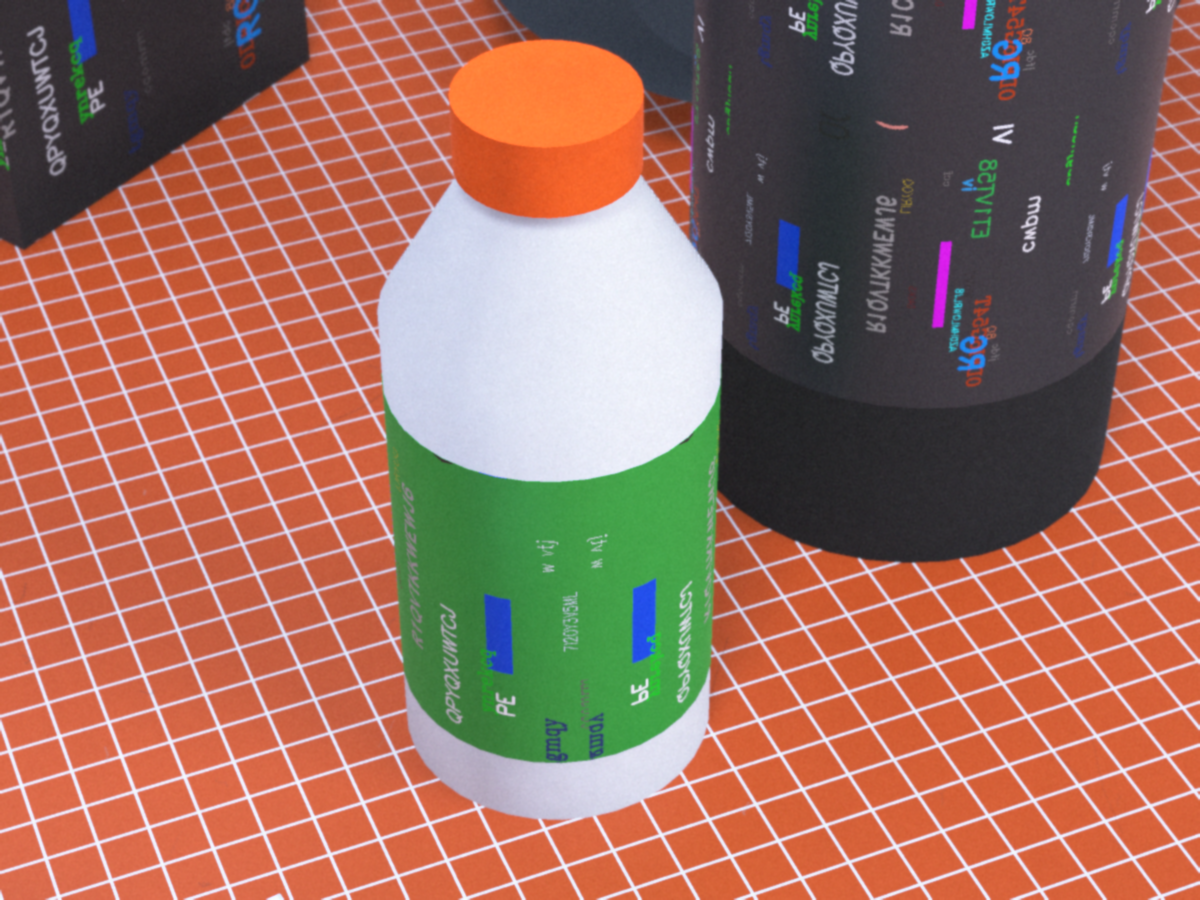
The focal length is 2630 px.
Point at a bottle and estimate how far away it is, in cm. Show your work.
Position in the image: (552, 448)
Edge pixels: (385, 425), (718, 434)
Apparent size = √((718 - 385)² + (434 - 425)²) = 333 px
True size ≈ 5.5 cm
Depth = focal length · true size / apparent size = 2630 · 5.5 / 333 = 43.4 cm
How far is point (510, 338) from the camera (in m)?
0.409
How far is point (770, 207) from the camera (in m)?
0.481
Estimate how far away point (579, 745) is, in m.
0.460
